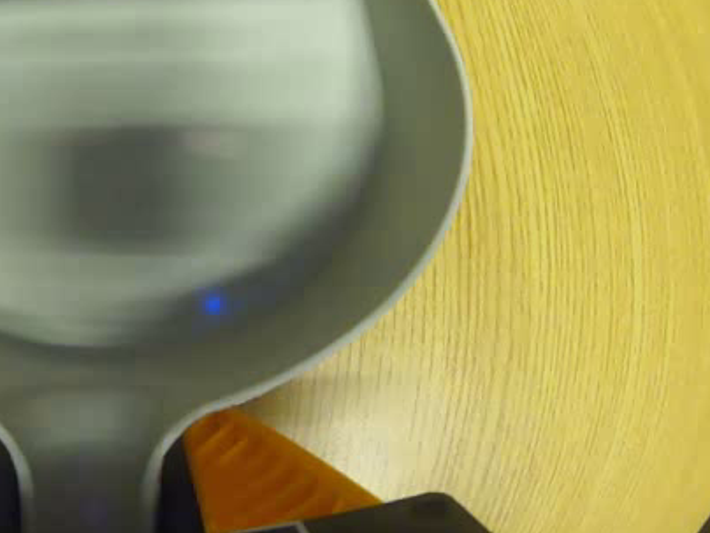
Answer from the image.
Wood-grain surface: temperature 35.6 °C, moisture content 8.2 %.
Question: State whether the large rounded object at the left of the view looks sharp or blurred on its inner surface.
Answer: Blurred

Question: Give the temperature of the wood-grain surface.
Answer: 35.6 °C

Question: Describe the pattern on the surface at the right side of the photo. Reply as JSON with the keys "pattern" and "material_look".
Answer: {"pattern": "fine grain lines", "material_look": "wood"}

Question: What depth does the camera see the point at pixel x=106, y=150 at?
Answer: 0.154 m

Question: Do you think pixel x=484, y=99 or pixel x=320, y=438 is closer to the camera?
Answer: pixel x=320, y=438

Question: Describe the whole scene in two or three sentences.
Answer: A large, smooth grey object with a rounded rim and a narrower neck fills the left of the view, with a small bright blue spot on it. Beneath it is a light yellowish wood-grain surface. At the bottom edge there are an orange ridged piece and some black parts, probably belonging to the gripper.

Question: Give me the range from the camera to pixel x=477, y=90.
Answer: 0.195 m

